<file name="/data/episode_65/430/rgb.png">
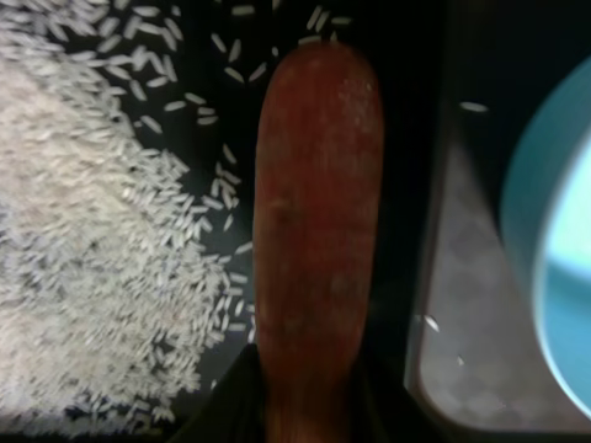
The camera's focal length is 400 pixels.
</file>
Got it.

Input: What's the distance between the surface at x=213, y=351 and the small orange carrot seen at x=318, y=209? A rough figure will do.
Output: approximately 10 cm
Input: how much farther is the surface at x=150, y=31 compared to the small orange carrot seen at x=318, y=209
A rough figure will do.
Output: approximately 3 cm
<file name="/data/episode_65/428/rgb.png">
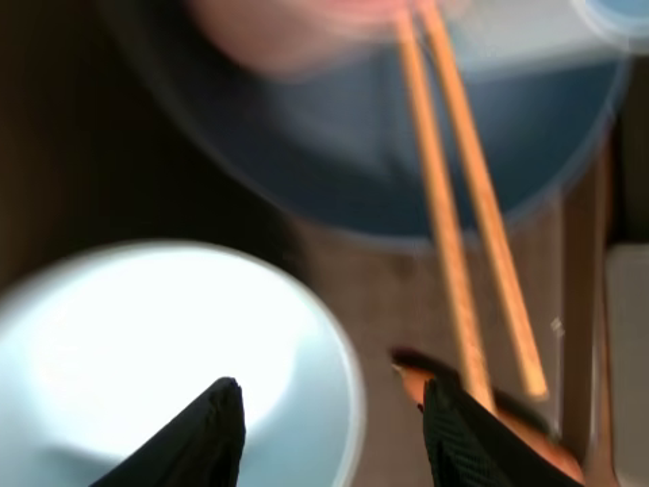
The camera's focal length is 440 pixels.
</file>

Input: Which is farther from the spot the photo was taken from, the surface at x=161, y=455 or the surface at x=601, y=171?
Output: the surface at x=601, y=171
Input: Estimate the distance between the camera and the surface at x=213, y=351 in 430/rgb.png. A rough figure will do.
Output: approximately 15 cm
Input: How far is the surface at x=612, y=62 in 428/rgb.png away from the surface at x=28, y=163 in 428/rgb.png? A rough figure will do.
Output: approximately 22 cm
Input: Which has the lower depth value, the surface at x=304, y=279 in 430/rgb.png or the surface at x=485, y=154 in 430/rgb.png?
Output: the surface at x=304, y=279 in 430/rgb.png
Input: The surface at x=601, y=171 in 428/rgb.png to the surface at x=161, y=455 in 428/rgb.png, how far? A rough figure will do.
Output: approximately 25 cm
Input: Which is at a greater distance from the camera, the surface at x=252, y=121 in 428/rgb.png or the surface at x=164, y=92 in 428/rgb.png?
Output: the surface at x=252, y=121 in 428/rgb.png
